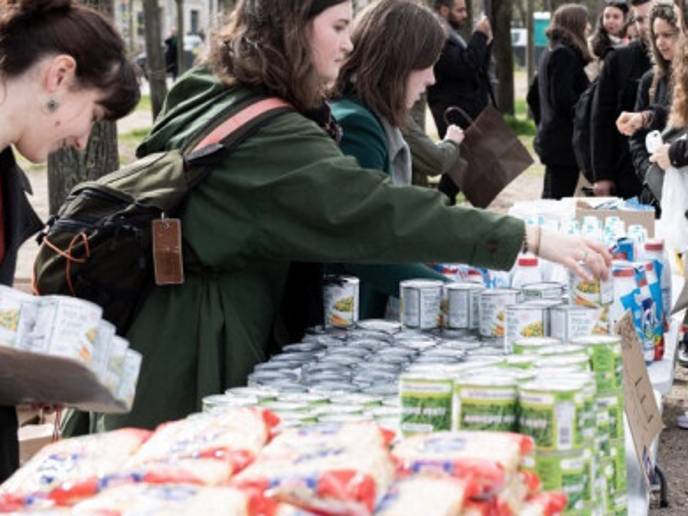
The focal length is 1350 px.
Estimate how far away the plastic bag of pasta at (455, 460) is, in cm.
221.3
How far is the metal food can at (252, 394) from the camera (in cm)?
292.0
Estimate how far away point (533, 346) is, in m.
3.074
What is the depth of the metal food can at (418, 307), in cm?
422.7
